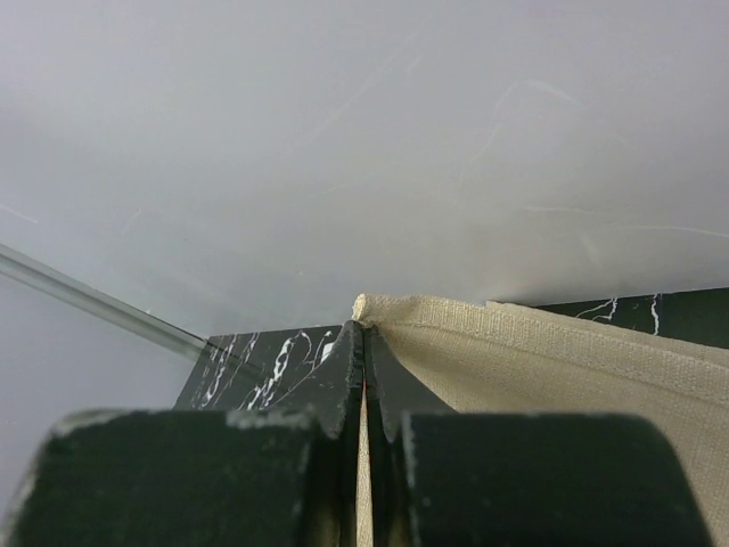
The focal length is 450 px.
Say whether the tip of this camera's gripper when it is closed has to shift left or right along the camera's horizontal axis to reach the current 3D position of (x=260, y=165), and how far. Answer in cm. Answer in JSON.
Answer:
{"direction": "left", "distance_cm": 4.7}

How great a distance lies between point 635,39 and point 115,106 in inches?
7.80

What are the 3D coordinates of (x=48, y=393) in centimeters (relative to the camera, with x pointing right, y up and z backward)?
(-41.5, -14.9, -57.1)

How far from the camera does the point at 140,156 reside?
0.228 meters

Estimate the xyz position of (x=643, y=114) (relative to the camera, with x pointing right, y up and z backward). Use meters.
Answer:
(0.073, 0.044, -0.117)

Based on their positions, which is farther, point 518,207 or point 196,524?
point 518,207

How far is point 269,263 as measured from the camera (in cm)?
30.5

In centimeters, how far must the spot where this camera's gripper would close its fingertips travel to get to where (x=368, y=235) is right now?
8.5

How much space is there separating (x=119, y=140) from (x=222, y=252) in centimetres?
10.9

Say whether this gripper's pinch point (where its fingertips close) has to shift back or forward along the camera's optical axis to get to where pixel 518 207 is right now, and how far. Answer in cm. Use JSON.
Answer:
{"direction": "forward", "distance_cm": 1.9}

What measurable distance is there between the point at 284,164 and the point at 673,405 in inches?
6.66

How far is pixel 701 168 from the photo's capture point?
126 mm

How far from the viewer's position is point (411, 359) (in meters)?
0.148

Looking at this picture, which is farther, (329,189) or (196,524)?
(329,189)

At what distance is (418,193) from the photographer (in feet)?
0.592

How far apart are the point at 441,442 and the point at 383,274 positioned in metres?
0.226

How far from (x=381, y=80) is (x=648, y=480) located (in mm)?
130

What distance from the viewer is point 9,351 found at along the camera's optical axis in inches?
21.79

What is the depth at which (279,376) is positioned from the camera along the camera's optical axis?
0.413 meters

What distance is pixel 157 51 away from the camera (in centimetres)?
15.6

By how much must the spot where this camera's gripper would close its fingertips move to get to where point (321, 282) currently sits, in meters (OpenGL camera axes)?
(-0.030, 0.017, -0.152)

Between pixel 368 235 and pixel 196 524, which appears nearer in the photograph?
pixel 196 524

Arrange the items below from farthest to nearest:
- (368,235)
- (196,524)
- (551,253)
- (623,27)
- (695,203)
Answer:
(368,235)
(551,253)
(695,203)
(623,27)
(196,524)

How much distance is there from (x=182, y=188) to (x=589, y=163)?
20.3cm

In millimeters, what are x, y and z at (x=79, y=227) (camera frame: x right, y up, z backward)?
(-245, 43, -374)

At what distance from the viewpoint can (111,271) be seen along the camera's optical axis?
484 millimetres

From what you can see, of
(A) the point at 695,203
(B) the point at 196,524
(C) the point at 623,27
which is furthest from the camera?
(A) the point at 695,203
